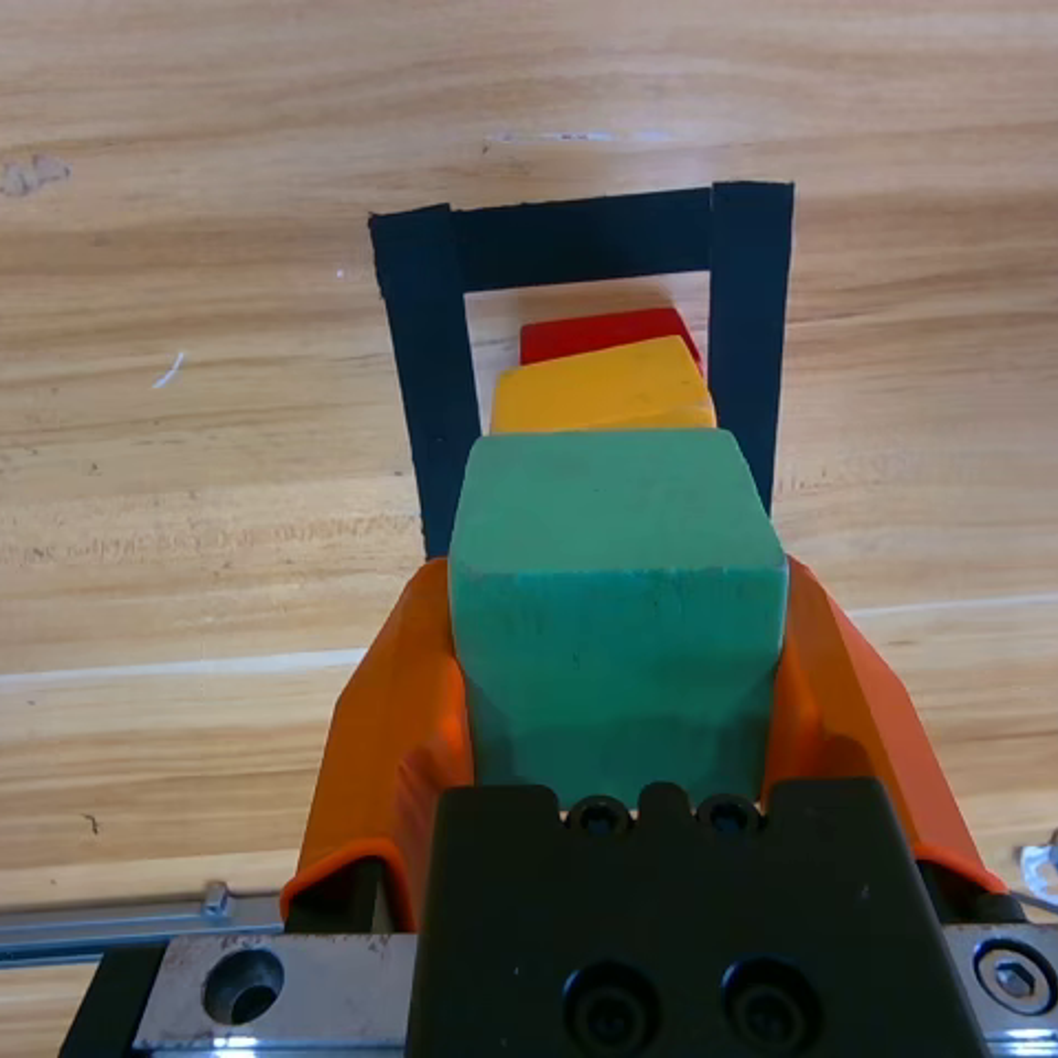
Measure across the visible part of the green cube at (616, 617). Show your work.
Actual span ~ 4.1 cm
Edges: (454, 622), (786, 612)
Span in the image = sqrt((786 - 454)**2 + (622 - 612)**2) = 332 px
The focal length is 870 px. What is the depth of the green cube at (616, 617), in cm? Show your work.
Distance = focal length * actual span / span in the image = 870 * 4.1 / 332 = 10.7 cm
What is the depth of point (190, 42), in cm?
18.8
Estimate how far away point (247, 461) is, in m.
0.24
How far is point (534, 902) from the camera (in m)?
0.07
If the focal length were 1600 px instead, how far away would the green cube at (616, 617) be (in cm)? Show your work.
Distance = focal length * actual span / span in the image = 1600 * 4.1 / 332 = 19.8 cm
